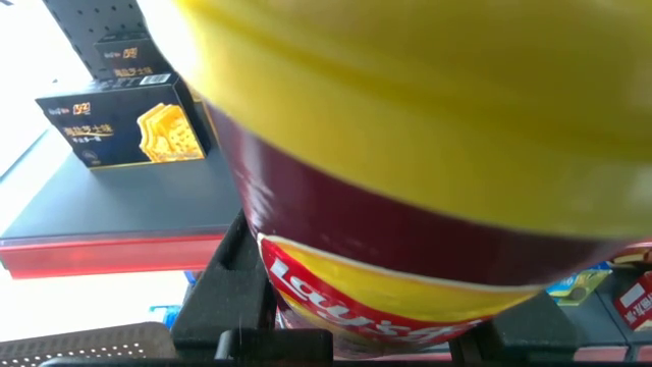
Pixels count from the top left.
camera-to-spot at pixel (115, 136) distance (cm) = 38.9
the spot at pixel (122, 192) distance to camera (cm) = 39.1
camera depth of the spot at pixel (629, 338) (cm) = 60.4
